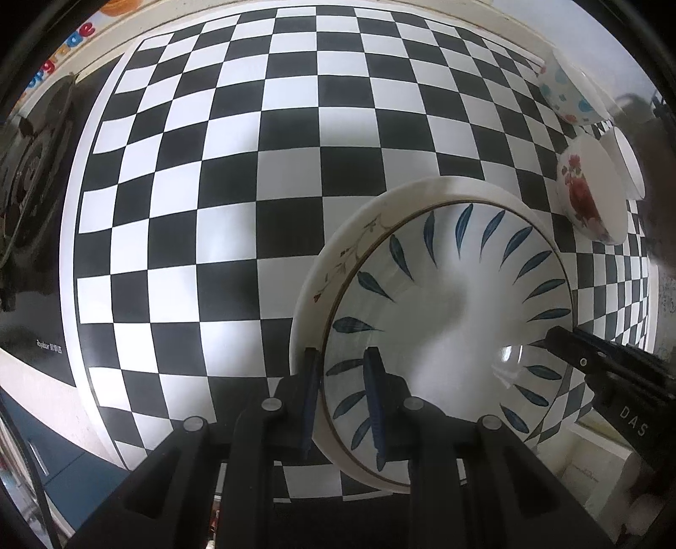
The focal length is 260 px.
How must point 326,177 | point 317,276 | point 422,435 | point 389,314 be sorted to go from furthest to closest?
1. point 326,177
2. point 389,314
3. point 317,276
4. point 422,435

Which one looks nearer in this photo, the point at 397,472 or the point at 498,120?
the point at 397,472

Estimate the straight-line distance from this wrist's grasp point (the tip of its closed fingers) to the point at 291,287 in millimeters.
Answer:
55

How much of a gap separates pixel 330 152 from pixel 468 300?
14.0cm

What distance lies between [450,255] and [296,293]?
97mm

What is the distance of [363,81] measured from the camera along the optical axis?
0.171 meters

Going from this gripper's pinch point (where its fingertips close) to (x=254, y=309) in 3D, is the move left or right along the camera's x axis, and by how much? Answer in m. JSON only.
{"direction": "left", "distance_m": 0.054}

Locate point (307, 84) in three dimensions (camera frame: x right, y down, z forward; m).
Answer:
(-0.026, -0.172, 0.167)

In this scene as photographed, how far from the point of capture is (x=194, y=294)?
0.156 meters

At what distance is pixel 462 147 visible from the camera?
0.179m

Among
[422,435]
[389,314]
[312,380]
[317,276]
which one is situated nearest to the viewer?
[422,435]

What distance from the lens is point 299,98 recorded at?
0.544 ft

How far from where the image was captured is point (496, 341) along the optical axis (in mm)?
152

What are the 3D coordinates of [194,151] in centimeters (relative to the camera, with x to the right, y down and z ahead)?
(-11.2, -10.6, 15.7)

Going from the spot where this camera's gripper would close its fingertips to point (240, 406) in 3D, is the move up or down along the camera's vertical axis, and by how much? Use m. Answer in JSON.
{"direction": "down", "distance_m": 0.048}

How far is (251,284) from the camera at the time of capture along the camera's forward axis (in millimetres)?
160

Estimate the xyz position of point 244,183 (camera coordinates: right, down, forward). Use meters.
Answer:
(-0.066, -0.073, 0.161)

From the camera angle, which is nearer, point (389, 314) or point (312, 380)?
point (312, 380)

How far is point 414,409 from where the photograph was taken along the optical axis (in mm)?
75

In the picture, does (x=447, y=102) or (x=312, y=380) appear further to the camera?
(x=447, y=102)

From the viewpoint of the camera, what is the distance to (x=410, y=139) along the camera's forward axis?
0.570 ft

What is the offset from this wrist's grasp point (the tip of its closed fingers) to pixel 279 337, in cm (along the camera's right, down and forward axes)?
(-3.8, -0.2, 3.1)

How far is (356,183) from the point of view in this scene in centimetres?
16.9

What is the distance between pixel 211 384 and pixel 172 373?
0.033 m

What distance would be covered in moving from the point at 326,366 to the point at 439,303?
0.079 m

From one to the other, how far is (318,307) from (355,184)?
0.097 meters

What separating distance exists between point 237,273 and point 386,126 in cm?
15.8
